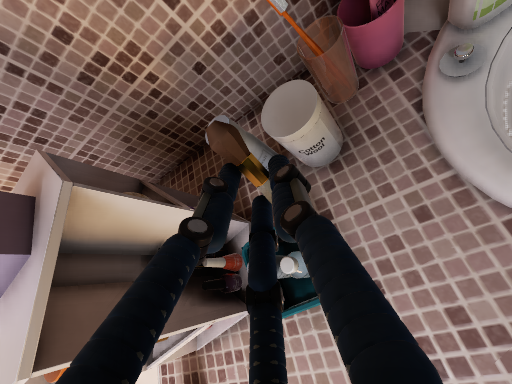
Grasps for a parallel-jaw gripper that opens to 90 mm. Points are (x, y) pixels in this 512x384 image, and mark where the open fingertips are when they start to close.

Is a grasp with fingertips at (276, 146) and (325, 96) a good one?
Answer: Yes

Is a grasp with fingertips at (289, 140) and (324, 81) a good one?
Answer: No

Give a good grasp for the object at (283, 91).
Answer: [[273, 142], [323, 95]]

